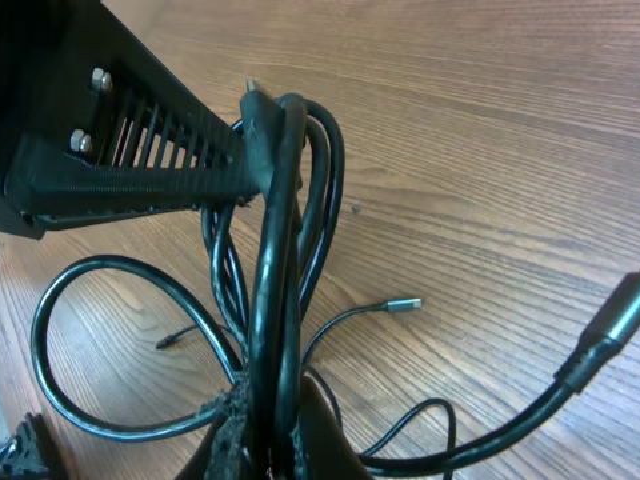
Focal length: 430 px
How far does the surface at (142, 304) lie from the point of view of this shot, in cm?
It's 54.1cm away.
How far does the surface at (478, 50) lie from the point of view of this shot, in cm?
It's 44.7cm away.
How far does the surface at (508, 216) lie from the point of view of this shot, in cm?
It's 36.9cm away.
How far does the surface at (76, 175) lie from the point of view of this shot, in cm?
It's 11.6cm away.
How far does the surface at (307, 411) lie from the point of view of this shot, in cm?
It's 7.3cm away.
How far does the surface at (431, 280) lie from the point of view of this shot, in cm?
It's 37.9cm away.
